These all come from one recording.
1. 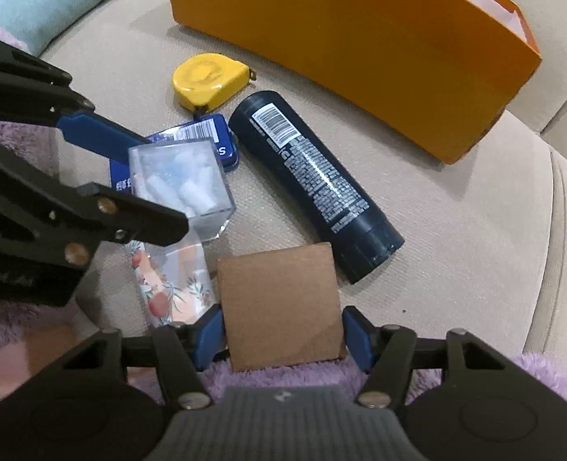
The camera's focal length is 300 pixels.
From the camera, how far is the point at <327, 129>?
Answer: Somewhere near 8.5 inches.
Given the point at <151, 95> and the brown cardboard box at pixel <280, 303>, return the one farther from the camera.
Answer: It's the point at <151, 95>.
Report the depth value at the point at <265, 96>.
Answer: The camera is 7.0 inches from the point at <265, 96>.
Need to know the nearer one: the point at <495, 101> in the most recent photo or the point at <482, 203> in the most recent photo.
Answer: The point at <495, 101> in the most recent photo, by the look of it.
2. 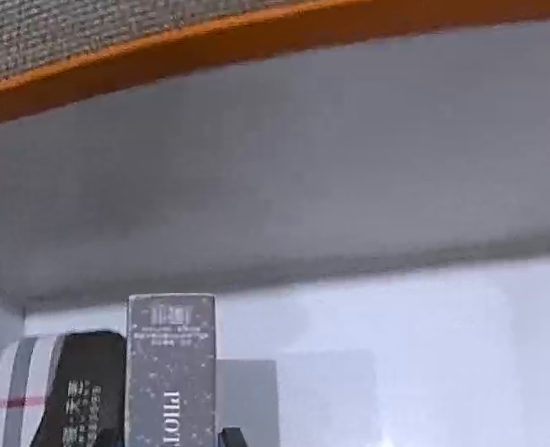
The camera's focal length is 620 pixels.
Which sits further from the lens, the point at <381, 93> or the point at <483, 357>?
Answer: The point at <483, 357>.
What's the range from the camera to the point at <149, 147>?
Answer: Approximately 6.2 inches.
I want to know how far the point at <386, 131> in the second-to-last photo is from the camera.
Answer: About 8.7 inches from the camera.
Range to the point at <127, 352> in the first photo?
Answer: 3.0 inches from the camera.
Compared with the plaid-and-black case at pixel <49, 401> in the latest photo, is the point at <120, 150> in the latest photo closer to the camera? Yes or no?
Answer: yes
